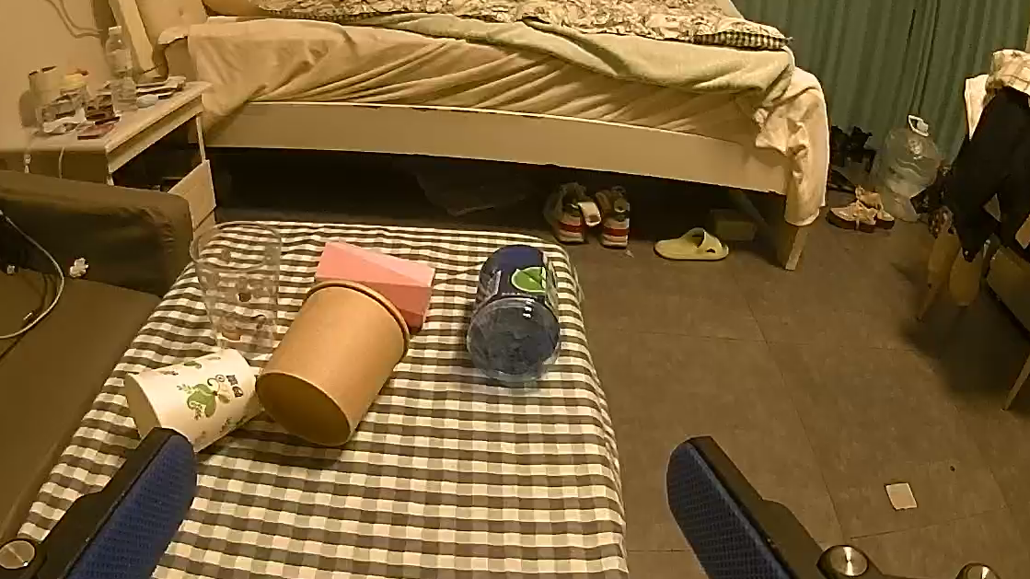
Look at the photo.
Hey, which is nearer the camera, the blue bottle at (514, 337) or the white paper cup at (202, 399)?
white paper cup
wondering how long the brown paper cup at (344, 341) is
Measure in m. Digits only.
0.116
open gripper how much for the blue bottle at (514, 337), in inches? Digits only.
2.6
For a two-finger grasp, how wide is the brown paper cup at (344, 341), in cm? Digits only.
7.3
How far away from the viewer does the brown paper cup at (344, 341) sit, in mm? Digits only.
368
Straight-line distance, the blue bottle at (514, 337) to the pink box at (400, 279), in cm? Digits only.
10.9
